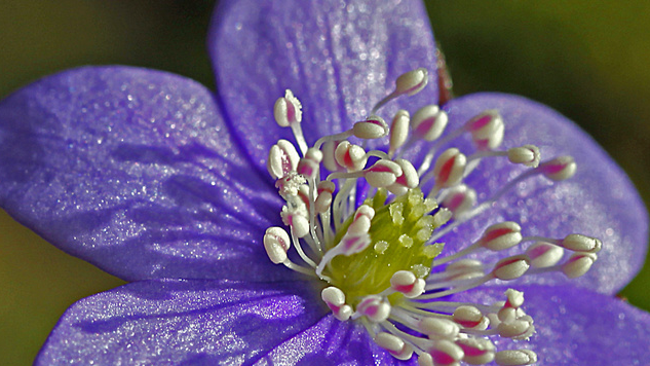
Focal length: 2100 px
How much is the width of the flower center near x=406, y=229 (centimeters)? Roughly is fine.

Somewhere near 1 centimeter.

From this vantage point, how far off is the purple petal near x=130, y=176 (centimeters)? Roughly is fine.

7 centimeters from the camera.

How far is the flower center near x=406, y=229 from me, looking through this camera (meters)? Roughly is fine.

Maybe 0.07 meters.

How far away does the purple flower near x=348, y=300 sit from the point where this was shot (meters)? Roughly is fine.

It's roughly 0.07 meters from the lens.

